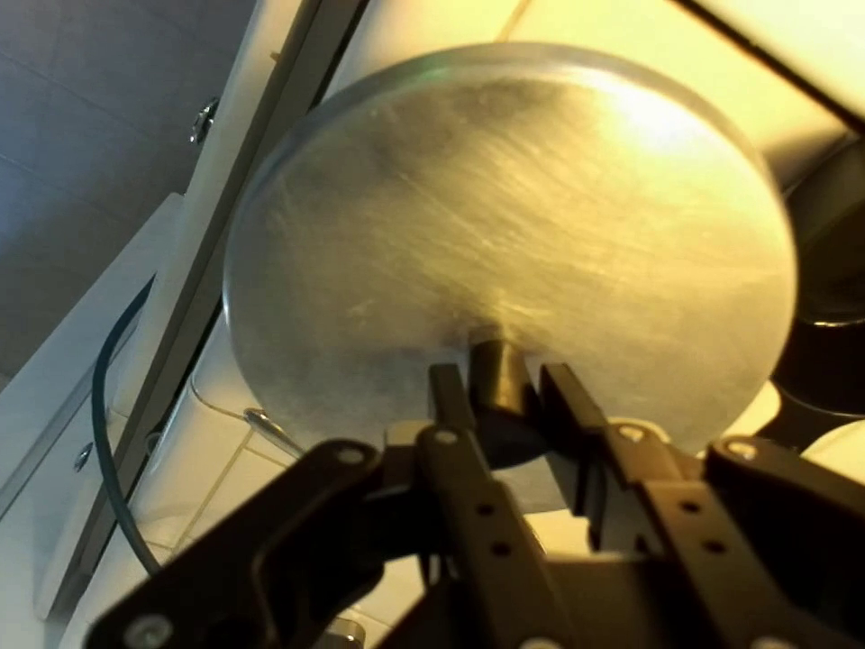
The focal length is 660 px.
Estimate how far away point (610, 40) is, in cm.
20.7
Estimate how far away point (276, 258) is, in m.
0.17
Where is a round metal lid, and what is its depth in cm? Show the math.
Pixel: (507, 215)
Edge pixels: (227, 244), (794, 247)
Apparent span = sqrt((794 - 227)**2 + (247 - 244)**2) = 567 px
Real span ~ 13.8 cm
Distance from the camera = focal length * real span / apparent span = 660 * 13.8 / 567 = 16.1 cm
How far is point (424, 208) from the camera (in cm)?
15.7
